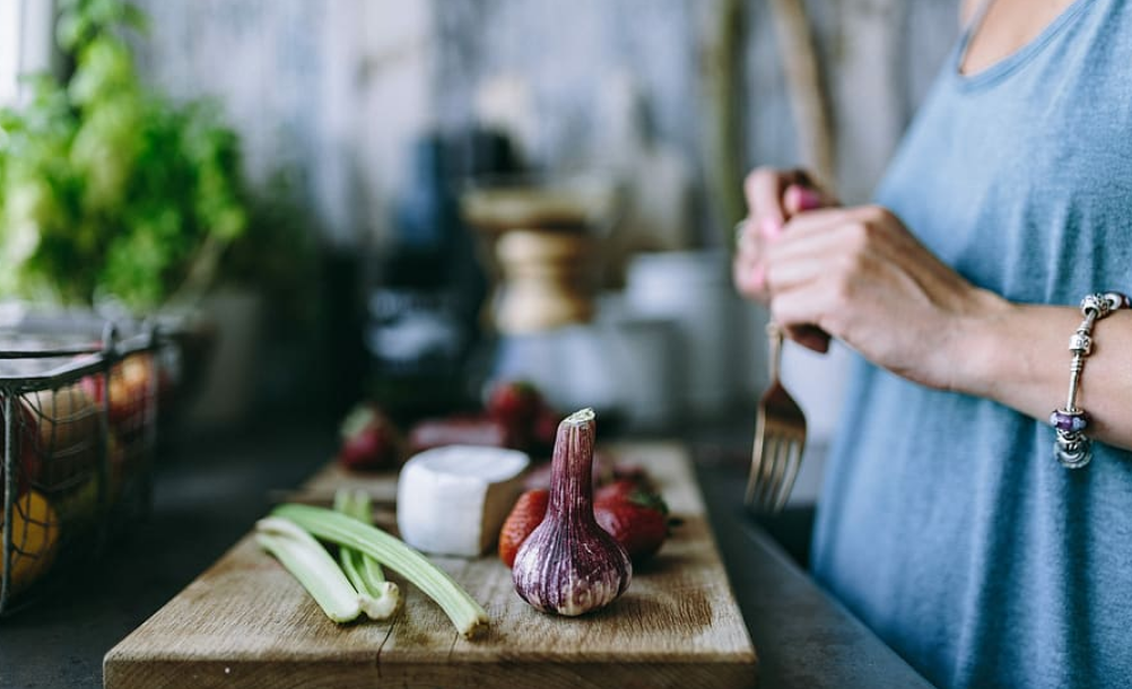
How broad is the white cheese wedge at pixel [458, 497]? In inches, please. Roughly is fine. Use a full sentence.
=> To grasp the white cheese wedge at pixel [458, 497], the gripper must open about 3 in.
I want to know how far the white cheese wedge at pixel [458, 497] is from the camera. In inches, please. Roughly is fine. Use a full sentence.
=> Measured from the camera, the white cheese wedge at pixel [458, 497] is 27 in away.
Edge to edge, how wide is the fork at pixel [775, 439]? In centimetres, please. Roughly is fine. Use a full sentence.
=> From the image, the width of the fork at pixel [775, 439] is estimated at 3 cm.
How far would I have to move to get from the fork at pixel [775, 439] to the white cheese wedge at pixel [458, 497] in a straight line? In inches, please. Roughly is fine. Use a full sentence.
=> The 3D distance between the fork at pixel [775, 439] and the white cheese wedge at pixel [458, 497] comes to 8 in.
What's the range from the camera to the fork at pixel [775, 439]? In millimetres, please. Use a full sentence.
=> From the viewpoint of this photo, the fork at pixel [775, 439] is 782 mm away.
